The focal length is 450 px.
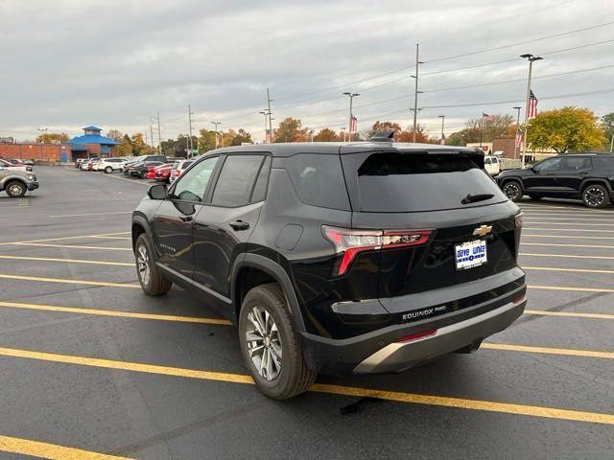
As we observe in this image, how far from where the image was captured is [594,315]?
479 centimetres

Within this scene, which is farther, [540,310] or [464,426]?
[540,310]

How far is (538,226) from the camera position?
11.1m

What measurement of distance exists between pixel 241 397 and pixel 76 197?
65.4 feet

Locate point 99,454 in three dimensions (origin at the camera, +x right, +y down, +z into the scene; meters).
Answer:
(-1.19, 1.29, 2.60)

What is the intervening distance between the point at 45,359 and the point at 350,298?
9.21 feet

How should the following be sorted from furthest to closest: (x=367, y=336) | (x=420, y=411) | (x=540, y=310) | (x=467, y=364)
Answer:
(x=540, y=310) → (x=467, y=364) → (x=420, y=411) → (x=367, y=336)

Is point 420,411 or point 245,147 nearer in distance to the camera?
point 420,411

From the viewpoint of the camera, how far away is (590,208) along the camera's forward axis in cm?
1493

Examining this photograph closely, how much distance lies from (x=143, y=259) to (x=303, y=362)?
3.33 metres

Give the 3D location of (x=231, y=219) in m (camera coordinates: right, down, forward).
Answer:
(-0.58, -0.08, 3.47)

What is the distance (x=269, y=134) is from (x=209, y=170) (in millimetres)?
62882

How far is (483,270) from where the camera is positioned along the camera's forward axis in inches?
119

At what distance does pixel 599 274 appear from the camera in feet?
21.3

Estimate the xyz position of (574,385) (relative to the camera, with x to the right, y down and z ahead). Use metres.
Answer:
(1.97, 1.15, 3.36)

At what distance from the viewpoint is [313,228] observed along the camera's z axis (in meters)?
2.74

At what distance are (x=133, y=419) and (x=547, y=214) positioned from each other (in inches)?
537

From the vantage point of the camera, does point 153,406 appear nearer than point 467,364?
Yes

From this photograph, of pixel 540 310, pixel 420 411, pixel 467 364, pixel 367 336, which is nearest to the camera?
pixel 367 336

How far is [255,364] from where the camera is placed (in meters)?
3.32

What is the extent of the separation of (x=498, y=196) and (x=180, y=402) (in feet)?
8.81

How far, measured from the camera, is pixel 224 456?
257 cm

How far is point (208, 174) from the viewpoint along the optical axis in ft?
13.6
